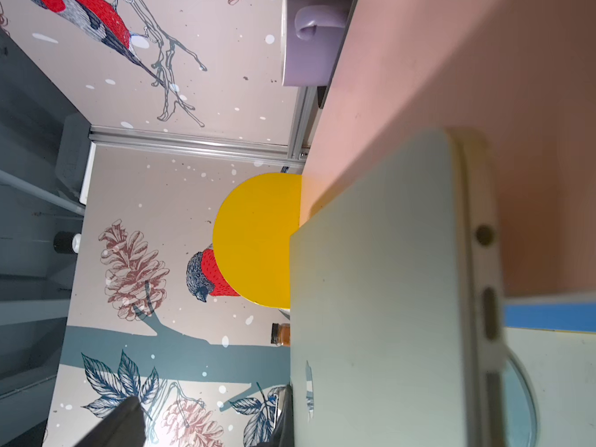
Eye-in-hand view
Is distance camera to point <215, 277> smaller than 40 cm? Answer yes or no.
No.
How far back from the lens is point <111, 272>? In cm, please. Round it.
70
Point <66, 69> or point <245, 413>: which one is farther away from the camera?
point <245, 413>
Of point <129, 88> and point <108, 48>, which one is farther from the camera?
point <129, 88>
